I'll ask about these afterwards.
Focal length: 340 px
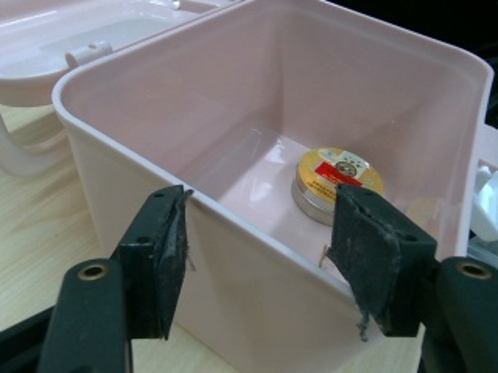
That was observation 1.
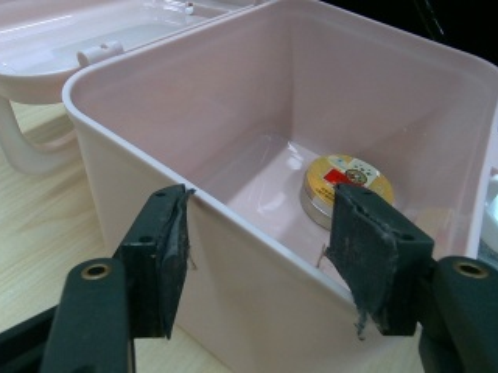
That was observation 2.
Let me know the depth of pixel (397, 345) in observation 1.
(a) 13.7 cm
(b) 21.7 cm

(b) 21.7 cm

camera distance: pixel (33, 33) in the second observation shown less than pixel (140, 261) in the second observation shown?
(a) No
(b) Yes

(a) No

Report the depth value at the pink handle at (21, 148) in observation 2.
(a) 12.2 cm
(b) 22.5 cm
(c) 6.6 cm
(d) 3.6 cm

(b) 22.5 cm

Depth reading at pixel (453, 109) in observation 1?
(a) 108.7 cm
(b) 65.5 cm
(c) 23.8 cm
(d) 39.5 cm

(c) 23.8 cm

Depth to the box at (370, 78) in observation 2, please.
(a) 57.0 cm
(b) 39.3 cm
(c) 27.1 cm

(c) 27.1 cm

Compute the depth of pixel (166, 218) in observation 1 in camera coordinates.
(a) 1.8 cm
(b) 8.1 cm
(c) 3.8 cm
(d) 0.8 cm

(b) 8.1 cm

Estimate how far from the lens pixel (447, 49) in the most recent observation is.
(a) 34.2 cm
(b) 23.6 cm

(b) 23.6 cm

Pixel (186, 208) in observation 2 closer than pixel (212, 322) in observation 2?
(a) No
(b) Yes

(b) Yes

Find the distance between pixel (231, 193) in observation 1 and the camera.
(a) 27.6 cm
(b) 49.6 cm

(a) 27.6 cm

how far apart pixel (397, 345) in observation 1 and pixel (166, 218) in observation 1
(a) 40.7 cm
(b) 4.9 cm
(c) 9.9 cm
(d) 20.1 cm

(d) 20.1 cm

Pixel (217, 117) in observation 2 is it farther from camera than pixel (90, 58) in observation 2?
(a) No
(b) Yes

(b) Yes

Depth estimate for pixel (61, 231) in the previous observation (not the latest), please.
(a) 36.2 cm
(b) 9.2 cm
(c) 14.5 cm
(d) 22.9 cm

(d) 22.9 cm

